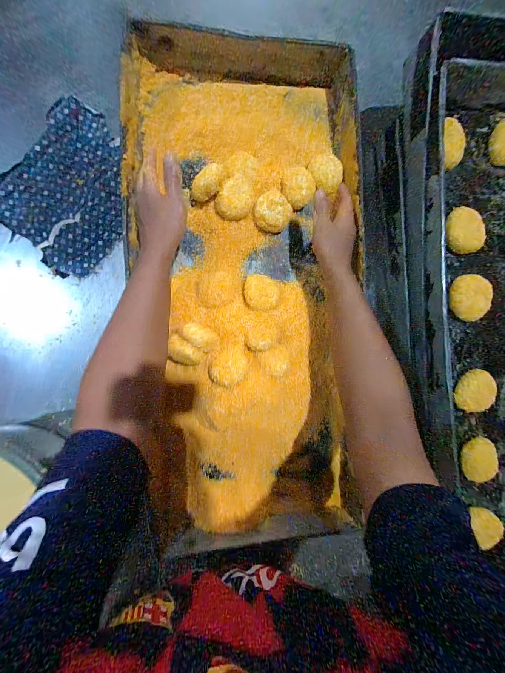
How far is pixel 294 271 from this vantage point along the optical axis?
45.5cm

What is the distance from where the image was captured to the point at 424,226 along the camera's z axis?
14.43 inches

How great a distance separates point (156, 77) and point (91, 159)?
0.18m

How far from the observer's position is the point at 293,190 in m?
0.42

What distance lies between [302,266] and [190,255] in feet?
0.70

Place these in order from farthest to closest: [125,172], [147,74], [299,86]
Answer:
[299,86]
[147,74]
[125,172]

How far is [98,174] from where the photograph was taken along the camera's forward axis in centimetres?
40.1

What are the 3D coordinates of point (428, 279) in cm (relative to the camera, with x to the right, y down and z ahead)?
(27.4, -8.9, 36.5)

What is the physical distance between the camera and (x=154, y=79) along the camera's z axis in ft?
1.32

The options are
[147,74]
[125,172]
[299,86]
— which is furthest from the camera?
[299,86]

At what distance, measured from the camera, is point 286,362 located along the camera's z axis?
0.40 metres

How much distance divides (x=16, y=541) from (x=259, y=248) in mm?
464

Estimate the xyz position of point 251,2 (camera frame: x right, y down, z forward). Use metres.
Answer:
(-0.003, -0.701, 0.492)

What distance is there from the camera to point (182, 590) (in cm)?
36.3

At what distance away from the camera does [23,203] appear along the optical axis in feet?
1.28

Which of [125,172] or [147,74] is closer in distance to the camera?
[125,172]

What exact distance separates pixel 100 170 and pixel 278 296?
1.221ft

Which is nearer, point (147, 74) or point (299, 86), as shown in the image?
point (147, 74)

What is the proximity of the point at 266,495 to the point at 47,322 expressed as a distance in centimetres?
50.6

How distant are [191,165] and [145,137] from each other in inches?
3.37

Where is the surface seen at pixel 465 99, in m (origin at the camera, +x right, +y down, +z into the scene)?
(0.346, -0.384, 0.381)

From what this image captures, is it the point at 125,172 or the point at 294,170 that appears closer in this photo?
the point at 125,172

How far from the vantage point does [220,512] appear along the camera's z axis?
16.80 inches
